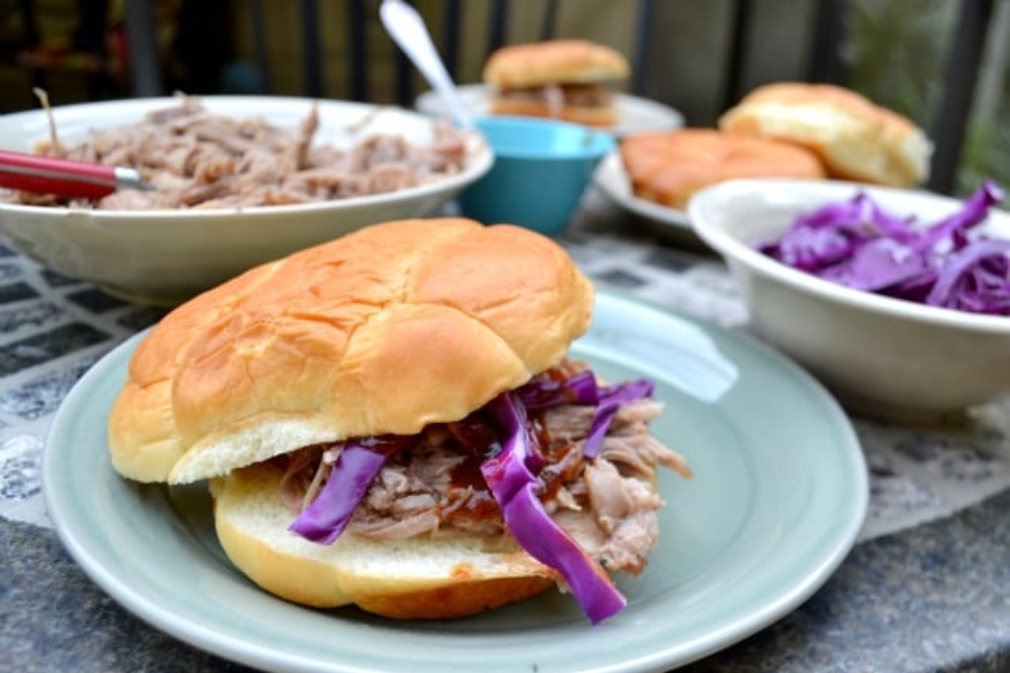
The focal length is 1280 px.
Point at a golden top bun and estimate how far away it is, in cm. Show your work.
Pixel: (347, 344)
Edge pixels: (109, 423), (580, 274)
Size in the image = √((580 - 109)² + (423 - 274)²) = 494 px
Physical size ≈ 11.1 cm
Depth = focal length · physical size / size in the image = 1280 · 11.1 / 494 = 28.8 cm
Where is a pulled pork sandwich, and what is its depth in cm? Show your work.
Pixel: (403, 425)
Edge pixels: (128, 378), (687, 471)
Size in the image = √((687 - 128)² + (471 - 378)²) = 567 px
Physical size ≈ 12.7 cm
Depth = focal length · physical size / size in the image = 1280 · 12.7 / 567 = 28.7 cm
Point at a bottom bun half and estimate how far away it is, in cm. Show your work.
Pixel: (367, 560)
Edge pixels: (215, 523), (553, 585)
Size in the image = √((553 - 215)² + (585 - 523)²) = 344 px
Physical size ≈ 7.4 cm
Depth = focal length · physical size / size in the image = 1280 · 7.4 / 344 = 27.5 cm
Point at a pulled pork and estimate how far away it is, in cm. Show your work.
Pixel: (468, 502)
Edge pixels: (282, 487), (689, 471)
Size in the image = √((689 - 282)² + (487 - 471)²) = 407 px
Physical size ≈ 9.3 cm
Depth = focal length · physical size / size in the image = 1280 · 9.3 / 407 = 29.2 cm
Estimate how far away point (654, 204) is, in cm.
53.1
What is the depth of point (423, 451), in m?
0.30
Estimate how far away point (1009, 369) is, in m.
0.34
